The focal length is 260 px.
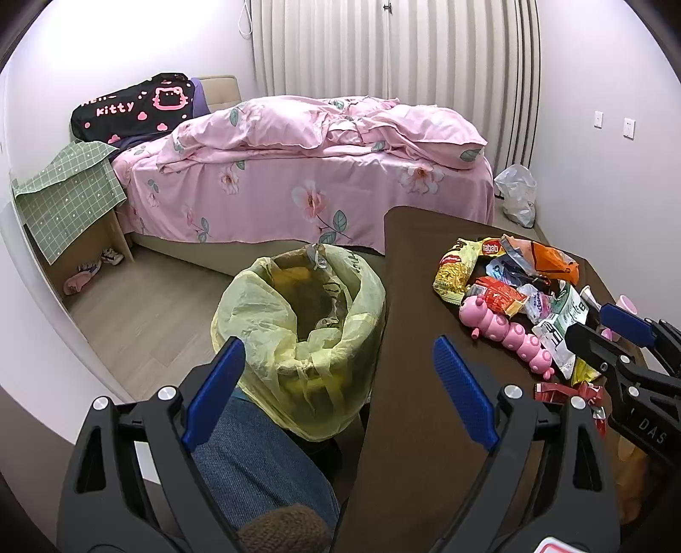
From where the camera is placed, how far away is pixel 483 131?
1761 millimetres

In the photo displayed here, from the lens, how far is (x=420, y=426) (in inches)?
7.30

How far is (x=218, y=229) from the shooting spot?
0.922 meters

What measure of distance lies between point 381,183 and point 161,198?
97.2 cm

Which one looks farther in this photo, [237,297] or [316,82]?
[316,82]

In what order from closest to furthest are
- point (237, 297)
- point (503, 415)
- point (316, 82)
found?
point (503, 415), point (237, 297), point (316, 82)

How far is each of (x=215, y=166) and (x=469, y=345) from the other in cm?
86.5

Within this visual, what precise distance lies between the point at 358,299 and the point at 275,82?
9.017 ft

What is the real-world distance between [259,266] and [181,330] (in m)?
0.751

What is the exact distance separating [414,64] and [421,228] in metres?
2.123

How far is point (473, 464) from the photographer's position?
0.151m

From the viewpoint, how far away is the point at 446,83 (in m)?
1.644

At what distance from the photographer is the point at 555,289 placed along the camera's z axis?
0.324 metres

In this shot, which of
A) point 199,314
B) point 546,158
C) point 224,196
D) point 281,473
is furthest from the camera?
point 546,158

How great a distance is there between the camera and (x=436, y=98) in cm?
176.5

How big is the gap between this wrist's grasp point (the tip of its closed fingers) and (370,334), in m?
0.157

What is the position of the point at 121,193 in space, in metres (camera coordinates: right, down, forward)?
(-1.154, -0.417, 0.996)

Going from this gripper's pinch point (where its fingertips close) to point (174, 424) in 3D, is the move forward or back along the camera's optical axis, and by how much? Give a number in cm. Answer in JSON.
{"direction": "back", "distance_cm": 7.4}

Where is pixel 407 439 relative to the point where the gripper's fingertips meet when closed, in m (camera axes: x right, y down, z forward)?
(0.057, 0.102, 0.046)

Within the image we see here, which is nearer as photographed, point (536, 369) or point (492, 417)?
point (492, 417)

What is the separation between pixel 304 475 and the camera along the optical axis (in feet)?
0.699

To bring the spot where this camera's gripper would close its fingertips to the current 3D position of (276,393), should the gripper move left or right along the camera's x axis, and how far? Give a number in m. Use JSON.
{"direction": "left", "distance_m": 0.067}

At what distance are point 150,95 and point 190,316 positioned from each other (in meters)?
1.594

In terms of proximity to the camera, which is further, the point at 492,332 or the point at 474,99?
the point at 474,99

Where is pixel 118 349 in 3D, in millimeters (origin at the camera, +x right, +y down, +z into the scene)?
(-932, 332, 784)

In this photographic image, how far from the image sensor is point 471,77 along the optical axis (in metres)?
1.522

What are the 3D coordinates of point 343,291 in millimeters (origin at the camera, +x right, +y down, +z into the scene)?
(9, 28, 369)
